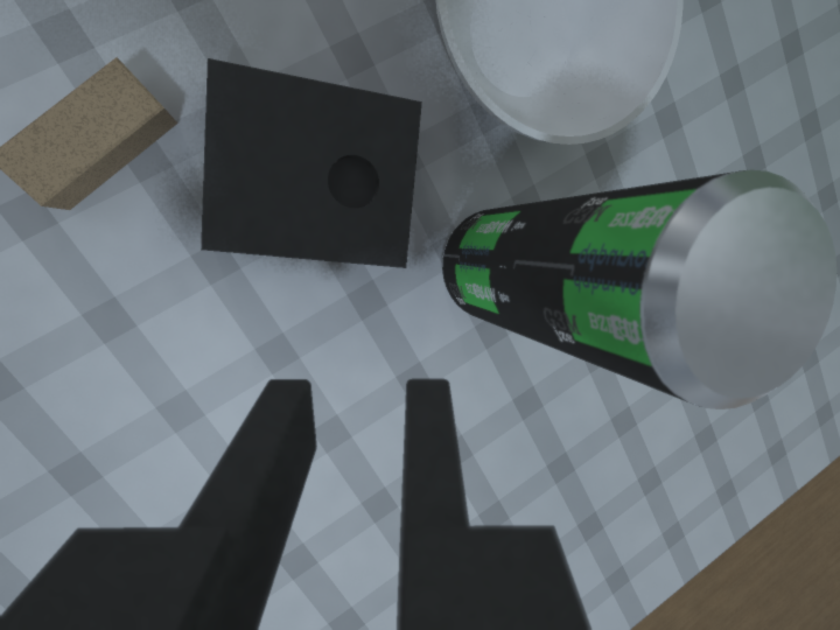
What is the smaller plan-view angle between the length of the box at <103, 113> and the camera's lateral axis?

41 degrees

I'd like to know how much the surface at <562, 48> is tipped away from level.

0 degrees

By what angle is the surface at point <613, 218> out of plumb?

0 degrees

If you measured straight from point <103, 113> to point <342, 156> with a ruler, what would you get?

8 centimetres

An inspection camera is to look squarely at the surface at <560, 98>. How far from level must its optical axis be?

43 degrees

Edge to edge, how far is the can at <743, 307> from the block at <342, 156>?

2 centimetres

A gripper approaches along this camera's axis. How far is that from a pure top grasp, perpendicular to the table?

19 degrees

